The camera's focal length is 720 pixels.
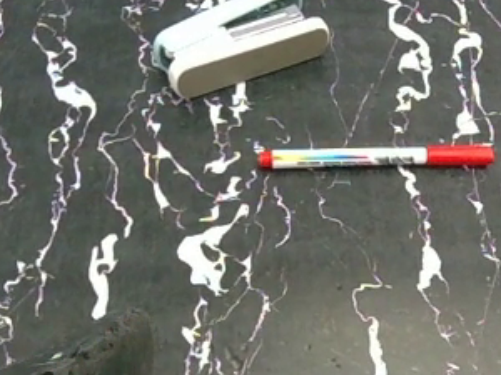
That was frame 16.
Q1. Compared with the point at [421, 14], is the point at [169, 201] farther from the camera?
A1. no

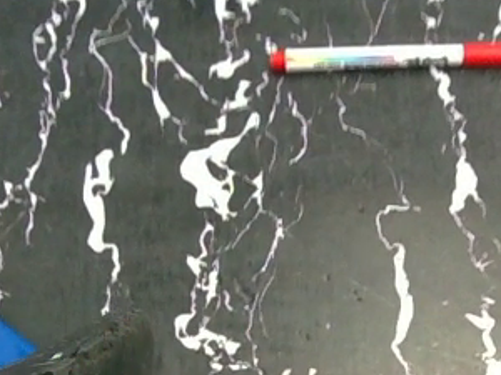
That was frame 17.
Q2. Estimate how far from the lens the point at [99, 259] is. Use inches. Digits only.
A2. 13.7

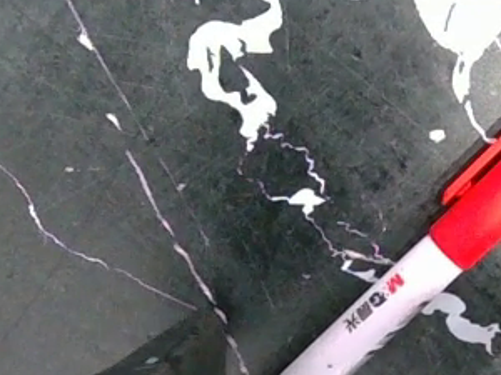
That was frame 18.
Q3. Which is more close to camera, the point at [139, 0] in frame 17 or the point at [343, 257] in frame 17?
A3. point at [343, 257] in frame 17

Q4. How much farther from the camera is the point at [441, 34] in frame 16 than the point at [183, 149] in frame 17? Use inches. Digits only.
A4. 5.1

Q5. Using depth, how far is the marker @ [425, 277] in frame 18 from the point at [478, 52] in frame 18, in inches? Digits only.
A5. 1.7

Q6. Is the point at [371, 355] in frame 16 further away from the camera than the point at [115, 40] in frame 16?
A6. no

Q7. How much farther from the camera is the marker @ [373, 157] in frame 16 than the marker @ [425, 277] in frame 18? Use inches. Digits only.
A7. 11.7

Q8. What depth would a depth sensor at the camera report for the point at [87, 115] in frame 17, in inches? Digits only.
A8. 15.0

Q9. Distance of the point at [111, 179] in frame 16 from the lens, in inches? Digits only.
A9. 17.0

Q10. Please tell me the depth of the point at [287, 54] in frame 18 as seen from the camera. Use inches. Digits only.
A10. 5.3

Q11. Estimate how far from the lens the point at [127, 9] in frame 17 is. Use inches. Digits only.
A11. 16.0

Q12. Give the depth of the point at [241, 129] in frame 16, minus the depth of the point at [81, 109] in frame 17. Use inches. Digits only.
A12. 2.8

